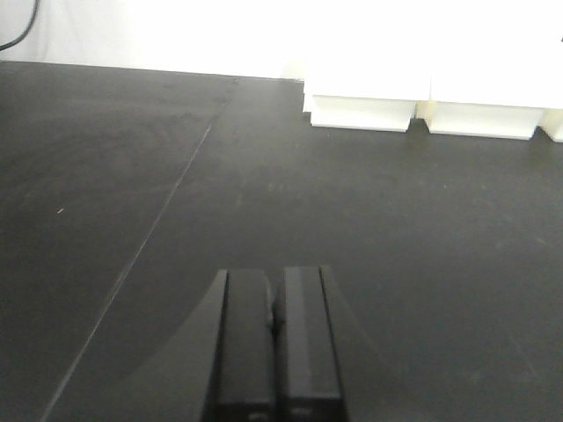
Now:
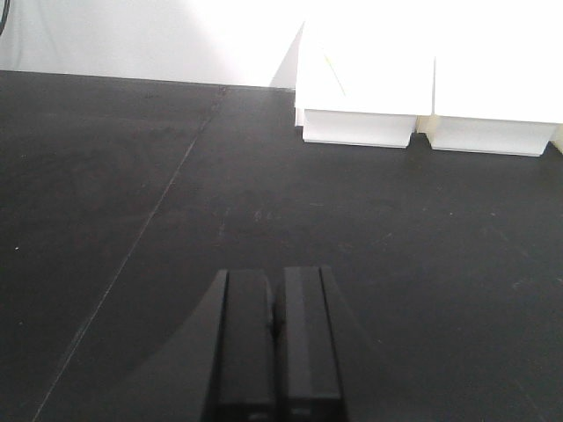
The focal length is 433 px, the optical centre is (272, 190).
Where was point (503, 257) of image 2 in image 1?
[490, 222]
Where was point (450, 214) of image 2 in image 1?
[444, 187]
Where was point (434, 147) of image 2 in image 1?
[431, 131]
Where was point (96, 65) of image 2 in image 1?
[117, 57]
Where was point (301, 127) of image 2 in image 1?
[309, 113]
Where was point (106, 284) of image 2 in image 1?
[141, 239]
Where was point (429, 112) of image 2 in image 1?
[427, 98]
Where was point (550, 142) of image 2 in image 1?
[538, 127]
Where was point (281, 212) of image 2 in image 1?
[292, 184]
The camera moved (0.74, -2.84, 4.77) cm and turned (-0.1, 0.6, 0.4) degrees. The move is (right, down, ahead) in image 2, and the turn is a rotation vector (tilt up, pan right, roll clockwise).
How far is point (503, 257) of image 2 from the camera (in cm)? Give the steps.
Match in image 1: (490, 222)
Lens distortion: small
With the camera's turn undone = (490, 222) rotated by (0.1, -0.6, -0.4) degrees = (485, 220)
Shift in y = 220 - 257 = -37 px
Pixels from centre = 220 - 190 = 30 px
Depth = (focal length * move down - pixels from centre * move ahead) / shift = (433 * (-2.84) - 30 * 4.77) / (-37) = (-1229.72 - 143.1) / (-37) = -1372.82 / (-37) = 37.1 cm
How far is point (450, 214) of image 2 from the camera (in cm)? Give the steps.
Match in image 1: (444, 187)
Lens distortion: small
With the camera's turn undone = (444, 187) rotated by (0.1, -0.6, -0.4) degrees = (439, 185)
Shift in y = 185 - 214 = -29 px
Pixels from centre = 185 - 190 = -5 px
Depth = (focal length * move down - pixels from centre * move ahead) / shift = (433 * (-2.84) - (-5) * 4.77) / (-29) = (-1229.72 - (-23.85)) / (-29) = -1205.87 / (-29) = 41.6 cm
